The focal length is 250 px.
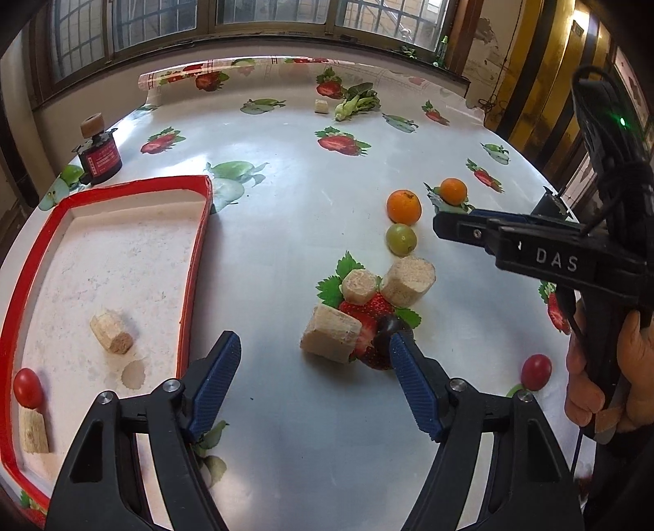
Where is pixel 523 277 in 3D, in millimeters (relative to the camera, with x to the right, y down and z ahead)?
(248, 12, 221)

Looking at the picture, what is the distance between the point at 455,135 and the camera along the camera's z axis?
1.467 ft

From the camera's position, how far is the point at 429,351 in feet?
0.538

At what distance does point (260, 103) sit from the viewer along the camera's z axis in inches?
15.79

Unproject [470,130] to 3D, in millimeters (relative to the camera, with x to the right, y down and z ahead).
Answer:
(418, -369, 502)

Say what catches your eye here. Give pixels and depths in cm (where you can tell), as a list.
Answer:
- red tomato (536, 371)
- red-rimmed tray (196, 249): 15.7 cm
- cherry tomato (27, 387)
- dark plum (388, 327): 15.1 cm

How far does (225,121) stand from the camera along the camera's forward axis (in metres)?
0.340

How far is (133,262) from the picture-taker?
17.3cm

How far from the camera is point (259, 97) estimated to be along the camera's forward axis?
419 millimetres

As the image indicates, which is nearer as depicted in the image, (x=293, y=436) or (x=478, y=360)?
(x=293, y=436)

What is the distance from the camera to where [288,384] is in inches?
5.61

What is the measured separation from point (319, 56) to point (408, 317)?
1.284 metres

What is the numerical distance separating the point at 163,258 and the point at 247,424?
0.464ft

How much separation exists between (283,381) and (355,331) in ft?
0.178

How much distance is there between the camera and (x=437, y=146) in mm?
379

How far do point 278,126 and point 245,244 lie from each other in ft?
0.779

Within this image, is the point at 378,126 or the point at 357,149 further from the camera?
the point at 378,126

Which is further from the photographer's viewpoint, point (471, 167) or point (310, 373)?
point (471, 167)
